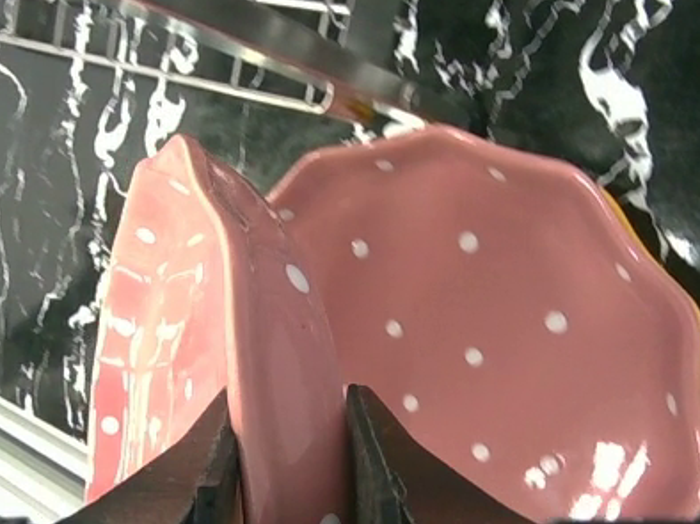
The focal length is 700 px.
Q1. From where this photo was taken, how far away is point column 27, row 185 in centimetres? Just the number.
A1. 42.6

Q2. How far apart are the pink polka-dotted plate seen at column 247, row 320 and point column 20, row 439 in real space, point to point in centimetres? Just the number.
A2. 39.2

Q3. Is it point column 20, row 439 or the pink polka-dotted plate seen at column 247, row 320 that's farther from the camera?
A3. point column 20, row 439

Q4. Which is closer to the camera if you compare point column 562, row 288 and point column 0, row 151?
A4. point column 562, row 288

